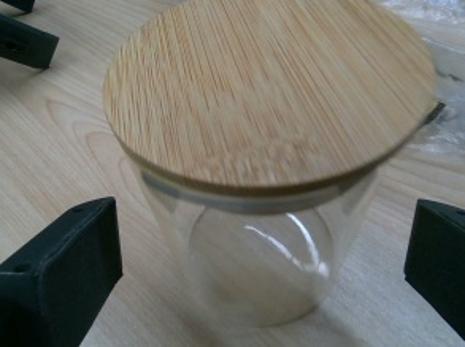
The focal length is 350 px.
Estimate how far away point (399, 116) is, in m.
0.062
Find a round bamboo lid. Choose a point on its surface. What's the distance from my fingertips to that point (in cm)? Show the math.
Where the fingertips would meet: pixel (259, 210), depth ≈ 11.2 cm
Round bamboo lid: pixel (269, 92), depth ≈ 6.8 cm
Forward = object depth − fingertip depth = 6.8 − 11.2 = -4.4 cm
Right of the fingertips ≈ -0.2 cm
Down from the fingertips ≈ -2.6 cm
Straight-line distance = √(forward² + right² + down²) = √((-4.4)² + (-0.2)² + (-2.6)²) = 5.1 cm
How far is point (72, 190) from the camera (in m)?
0.171
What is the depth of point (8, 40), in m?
0.203
